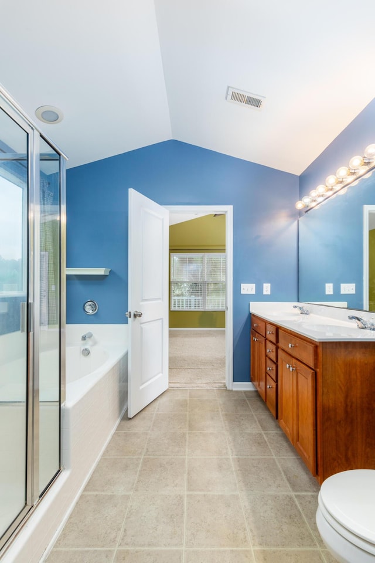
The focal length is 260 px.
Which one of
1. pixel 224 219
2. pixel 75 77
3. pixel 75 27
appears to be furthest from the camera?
pixel 224 219

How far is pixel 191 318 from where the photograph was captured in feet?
21.1

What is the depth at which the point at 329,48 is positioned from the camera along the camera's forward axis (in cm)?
152

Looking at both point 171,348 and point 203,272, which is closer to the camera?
point 171,348

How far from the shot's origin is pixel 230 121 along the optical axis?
236 centimetres

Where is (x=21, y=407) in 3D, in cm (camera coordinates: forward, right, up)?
(111, -71, -54)

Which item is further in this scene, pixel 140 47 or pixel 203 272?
pixel 203 272

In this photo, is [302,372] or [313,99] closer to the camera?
[302,372]

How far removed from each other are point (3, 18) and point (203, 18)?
1.09 m

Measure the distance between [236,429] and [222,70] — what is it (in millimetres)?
2698

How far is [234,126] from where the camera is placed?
242 cm

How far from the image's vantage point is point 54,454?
129cm

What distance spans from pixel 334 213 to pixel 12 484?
107 inches

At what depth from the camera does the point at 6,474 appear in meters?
1.06

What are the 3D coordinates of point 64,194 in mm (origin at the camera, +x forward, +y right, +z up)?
(1446, -686, 481)

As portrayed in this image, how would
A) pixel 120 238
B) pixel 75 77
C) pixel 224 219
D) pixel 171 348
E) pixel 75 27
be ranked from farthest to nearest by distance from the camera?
pixel 224 219 → pixel 171 348 → pixel 120 238 → pixel 75 77 → pixel 75 27

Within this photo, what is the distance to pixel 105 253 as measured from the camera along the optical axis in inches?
112

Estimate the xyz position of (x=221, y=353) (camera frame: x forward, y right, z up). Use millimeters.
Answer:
(4336, 562, -1198)

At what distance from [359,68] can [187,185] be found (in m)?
1.68

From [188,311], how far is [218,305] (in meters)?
0.77

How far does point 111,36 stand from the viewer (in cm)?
164

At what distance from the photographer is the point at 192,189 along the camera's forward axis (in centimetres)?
288

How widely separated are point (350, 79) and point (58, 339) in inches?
94.3
